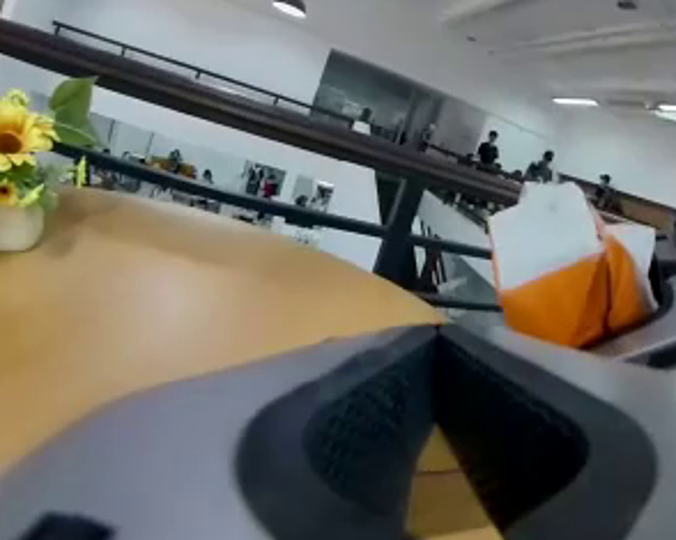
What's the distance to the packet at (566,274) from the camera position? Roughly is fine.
Approx. 17 cm.
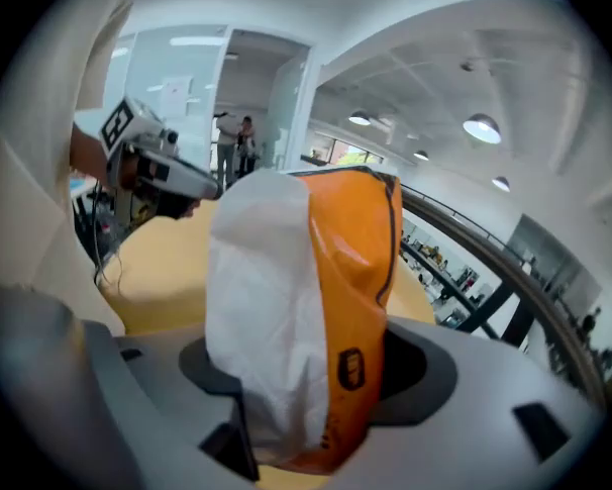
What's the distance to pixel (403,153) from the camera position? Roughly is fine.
Approx. 413 cm.
